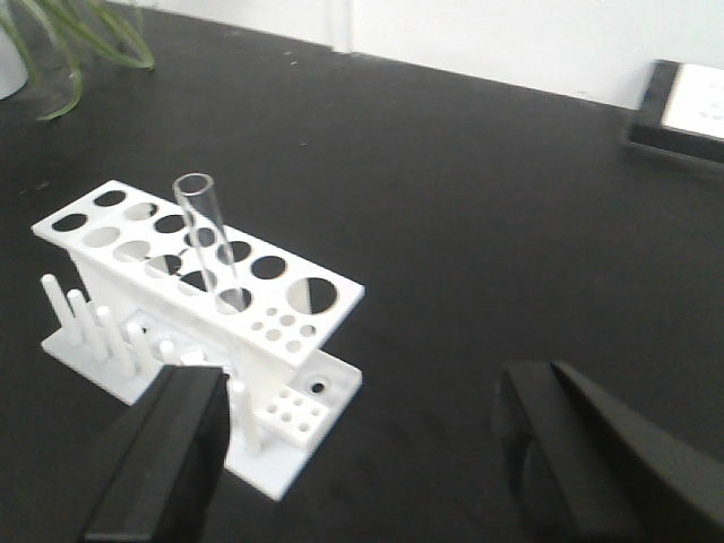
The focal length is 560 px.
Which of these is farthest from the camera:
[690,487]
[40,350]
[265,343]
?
[40,350]

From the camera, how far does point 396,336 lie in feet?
1.42

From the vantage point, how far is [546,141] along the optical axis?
0.66 metres

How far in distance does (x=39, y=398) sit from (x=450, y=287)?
1.045ft

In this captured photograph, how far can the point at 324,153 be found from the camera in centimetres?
64.3

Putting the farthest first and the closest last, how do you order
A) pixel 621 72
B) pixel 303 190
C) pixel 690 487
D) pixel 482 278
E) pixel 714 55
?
1. pixel 621 72
2. pixel 714 55
3. pixel 303 190
4. pixel 482 278
5. pixel 690 487

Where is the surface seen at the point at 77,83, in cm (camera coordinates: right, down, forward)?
(-36.8, -22.0, 73.1)

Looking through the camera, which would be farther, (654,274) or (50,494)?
(654,274)

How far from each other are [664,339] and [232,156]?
464mm

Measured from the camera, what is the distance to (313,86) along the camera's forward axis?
77.9 cm

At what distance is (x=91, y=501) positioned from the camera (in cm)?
7.6

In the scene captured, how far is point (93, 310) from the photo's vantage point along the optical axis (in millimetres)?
429

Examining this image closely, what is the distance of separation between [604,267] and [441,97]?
35.4 centimetres

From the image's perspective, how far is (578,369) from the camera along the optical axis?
41.0cm

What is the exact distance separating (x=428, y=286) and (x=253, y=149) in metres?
0.29

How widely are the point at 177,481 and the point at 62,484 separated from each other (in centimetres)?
1.5

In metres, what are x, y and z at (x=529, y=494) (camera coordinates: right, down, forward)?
(0.028, 0.040, 0.092)

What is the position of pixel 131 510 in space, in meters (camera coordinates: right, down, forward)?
(-0.031, 0.034, 0.075)

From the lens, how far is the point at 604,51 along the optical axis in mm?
700

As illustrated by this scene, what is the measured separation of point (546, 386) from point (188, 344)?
0.33 m

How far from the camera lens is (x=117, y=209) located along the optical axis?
39.9 centimetres

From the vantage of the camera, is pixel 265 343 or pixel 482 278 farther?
pixel 482 278
